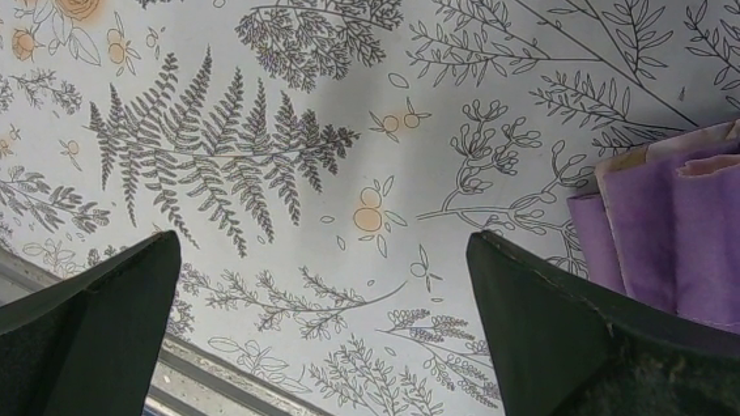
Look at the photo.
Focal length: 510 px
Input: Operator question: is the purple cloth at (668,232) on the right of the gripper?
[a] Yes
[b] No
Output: a
